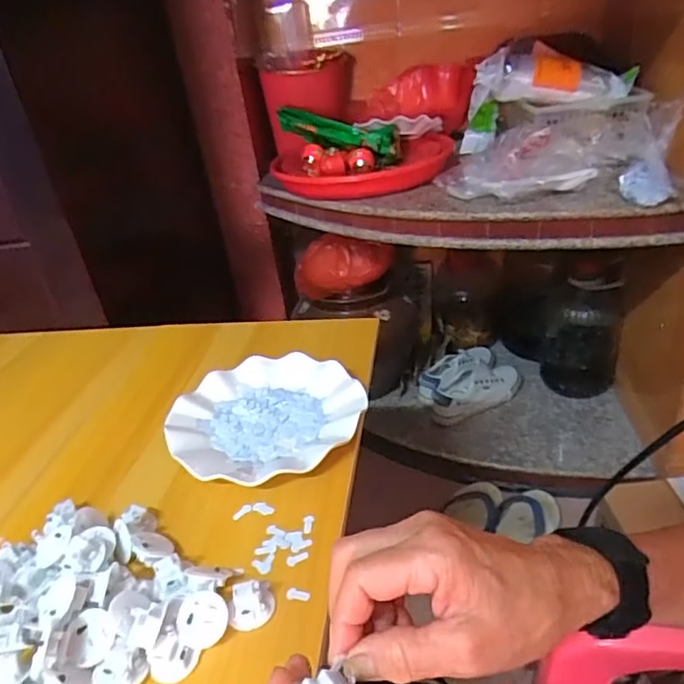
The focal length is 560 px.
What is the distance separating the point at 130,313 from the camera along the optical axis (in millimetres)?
1380

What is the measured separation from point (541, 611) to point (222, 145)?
1.133m

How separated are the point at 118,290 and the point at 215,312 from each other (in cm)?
23.5

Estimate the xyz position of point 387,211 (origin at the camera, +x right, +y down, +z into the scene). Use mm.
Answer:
(78, -221, 951)

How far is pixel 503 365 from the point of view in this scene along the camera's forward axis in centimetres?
134.2

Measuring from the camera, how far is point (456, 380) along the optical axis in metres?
1.270

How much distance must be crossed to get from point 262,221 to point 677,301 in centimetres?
84.5

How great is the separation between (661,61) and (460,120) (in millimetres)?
412

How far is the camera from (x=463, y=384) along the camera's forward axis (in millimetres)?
1262

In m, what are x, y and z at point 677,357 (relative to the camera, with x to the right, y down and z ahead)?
(0.645, 0.029, 1.077)

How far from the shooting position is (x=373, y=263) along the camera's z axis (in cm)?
117.4

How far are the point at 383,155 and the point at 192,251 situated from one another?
1.731 ft

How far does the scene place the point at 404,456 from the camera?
48.02 inches

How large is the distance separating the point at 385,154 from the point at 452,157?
0.412ft

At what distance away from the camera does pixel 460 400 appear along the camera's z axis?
47.85 inches

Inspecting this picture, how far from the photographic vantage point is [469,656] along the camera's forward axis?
0.254m

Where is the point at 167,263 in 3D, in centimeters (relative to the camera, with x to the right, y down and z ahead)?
(-41.9, -18.8, 134.2)

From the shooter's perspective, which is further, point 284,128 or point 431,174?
point 284,128

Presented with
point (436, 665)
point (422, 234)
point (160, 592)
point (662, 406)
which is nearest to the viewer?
point (436, 665)

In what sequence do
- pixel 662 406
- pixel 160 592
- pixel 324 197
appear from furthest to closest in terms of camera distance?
pixel 662 406
pixel 324 197
pixel 160 592

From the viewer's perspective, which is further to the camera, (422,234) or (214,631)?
(422,234)

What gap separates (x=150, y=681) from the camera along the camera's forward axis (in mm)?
351
